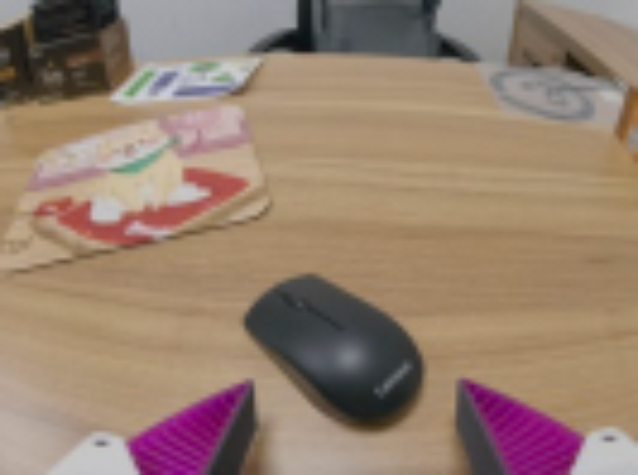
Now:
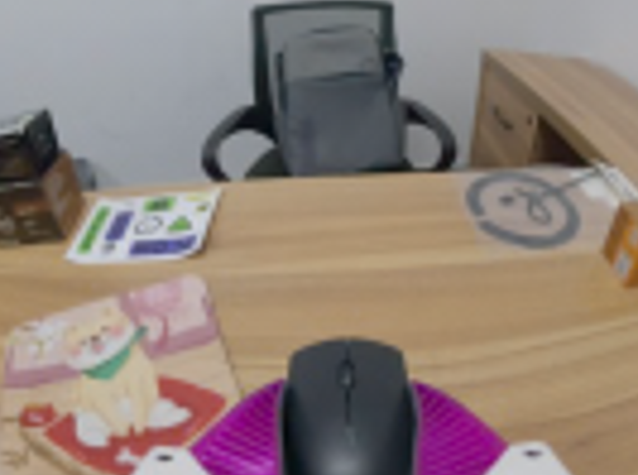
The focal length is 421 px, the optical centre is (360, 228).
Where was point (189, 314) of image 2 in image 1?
[224, 128]
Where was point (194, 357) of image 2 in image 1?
[223, 154]
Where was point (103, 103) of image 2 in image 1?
[145, 30]
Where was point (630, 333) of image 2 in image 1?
out of view
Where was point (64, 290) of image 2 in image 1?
[104, 121]
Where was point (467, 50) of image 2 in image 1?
[504, 4]
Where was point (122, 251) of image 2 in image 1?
[165, 94]
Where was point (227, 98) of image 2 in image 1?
[268, 31]
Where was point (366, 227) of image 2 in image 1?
[396, 86]
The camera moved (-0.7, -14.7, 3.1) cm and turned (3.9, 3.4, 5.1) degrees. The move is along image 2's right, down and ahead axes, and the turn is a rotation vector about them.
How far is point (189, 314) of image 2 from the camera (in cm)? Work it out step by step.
In image 1: (224, 128)
Lens distortion: too large to triangulate
Depth ~ 38.4 cm
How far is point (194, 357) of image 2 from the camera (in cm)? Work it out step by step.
In image 1: (223, 154)
Lens distortion: too large to triangulate
Depth ~ 34.4 cm
